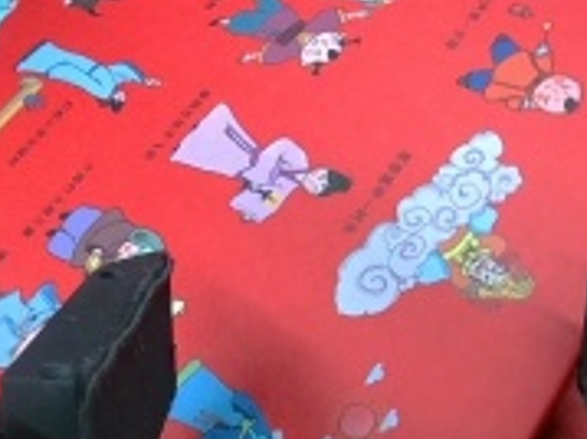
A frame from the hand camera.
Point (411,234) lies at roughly 11 cm from the camera.
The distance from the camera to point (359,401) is 10 cm.
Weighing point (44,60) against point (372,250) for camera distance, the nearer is point (372,250).
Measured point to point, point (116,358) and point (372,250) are 5 cm apart.
